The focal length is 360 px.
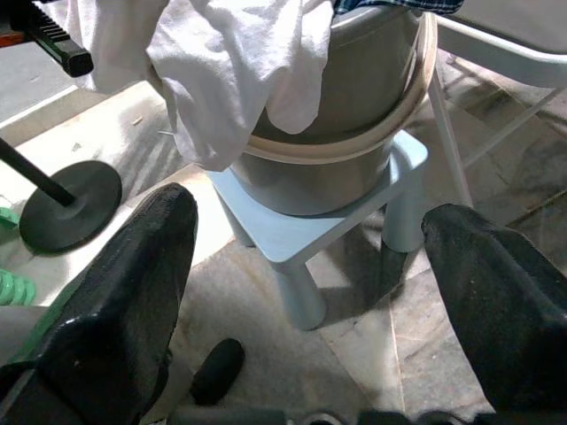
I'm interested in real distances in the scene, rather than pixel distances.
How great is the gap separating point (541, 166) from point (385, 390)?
614 millimetres

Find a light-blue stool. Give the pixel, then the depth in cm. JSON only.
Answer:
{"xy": [301, 239], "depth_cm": 51.1}

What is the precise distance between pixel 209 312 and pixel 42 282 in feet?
1.58

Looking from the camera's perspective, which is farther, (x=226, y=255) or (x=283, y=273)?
(x=226, y=255)

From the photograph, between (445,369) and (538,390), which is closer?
(538,390)

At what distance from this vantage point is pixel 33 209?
1050 mm

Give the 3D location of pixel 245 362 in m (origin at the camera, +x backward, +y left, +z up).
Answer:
(-0.717, 0.069, -0.315)

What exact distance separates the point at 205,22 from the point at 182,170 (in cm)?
83.1

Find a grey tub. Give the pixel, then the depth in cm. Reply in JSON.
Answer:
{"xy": [353, 119], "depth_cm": 33.4}

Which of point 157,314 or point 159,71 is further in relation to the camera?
point 159,71

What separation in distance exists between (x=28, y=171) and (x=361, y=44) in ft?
3.12

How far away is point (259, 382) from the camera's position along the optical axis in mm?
692

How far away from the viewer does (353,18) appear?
24.5cm

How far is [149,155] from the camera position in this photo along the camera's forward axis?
1083 millimetres

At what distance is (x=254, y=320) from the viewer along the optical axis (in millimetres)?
757

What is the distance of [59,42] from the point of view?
0.19 m

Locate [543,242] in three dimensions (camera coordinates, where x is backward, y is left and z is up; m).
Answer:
(-0.723, -0.541, -0.073)

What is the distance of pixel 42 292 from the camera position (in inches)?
35.79

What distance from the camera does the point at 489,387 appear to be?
0.236 ft
